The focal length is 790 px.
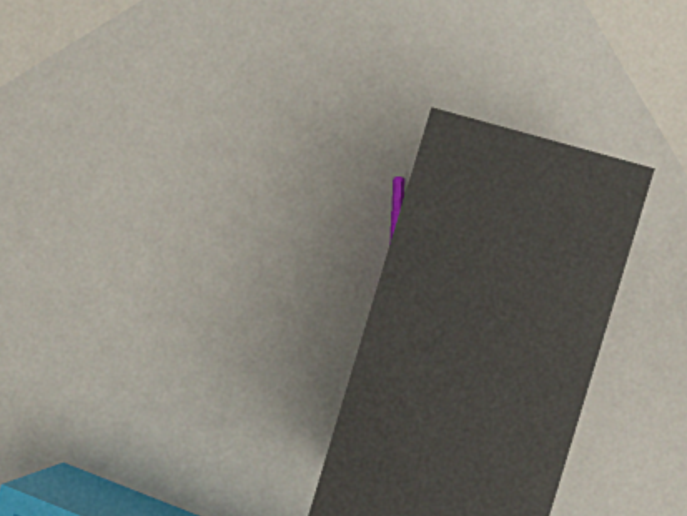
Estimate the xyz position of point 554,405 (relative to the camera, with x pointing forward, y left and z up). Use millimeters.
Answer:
(174, -48, -33)

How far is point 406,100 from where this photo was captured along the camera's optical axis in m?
0.259

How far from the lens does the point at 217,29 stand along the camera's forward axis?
0.272m

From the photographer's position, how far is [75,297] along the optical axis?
0.273 m

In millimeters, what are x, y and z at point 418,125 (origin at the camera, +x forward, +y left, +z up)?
(258, -24, 43)

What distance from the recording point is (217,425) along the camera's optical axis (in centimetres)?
26.2

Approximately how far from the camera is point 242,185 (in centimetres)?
26.7

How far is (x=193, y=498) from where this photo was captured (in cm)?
26.1

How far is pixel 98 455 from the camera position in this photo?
0.268m

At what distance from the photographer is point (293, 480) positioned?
0.256 metres

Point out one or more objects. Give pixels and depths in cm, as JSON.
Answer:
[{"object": "block", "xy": [476, 358], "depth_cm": 17.8}]
